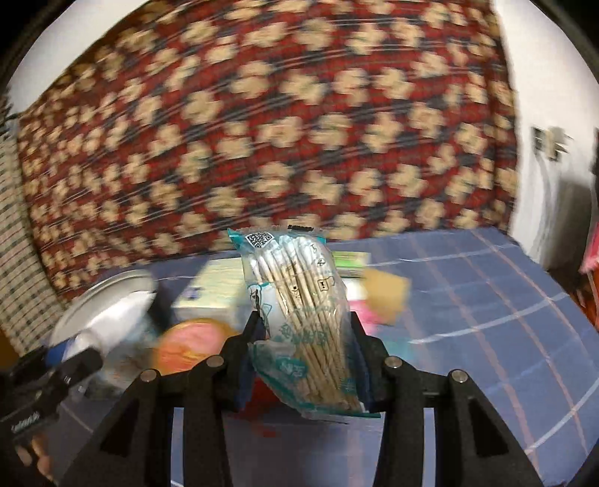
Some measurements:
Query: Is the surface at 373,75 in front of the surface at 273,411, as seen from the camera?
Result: No
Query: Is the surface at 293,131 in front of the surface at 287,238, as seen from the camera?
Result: No
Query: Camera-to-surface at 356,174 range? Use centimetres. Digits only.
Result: 43.5
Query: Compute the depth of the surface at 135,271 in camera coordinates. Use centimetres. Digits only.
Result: 38.1
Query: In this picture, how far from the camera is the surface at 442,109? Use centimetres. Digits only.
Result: 33.3
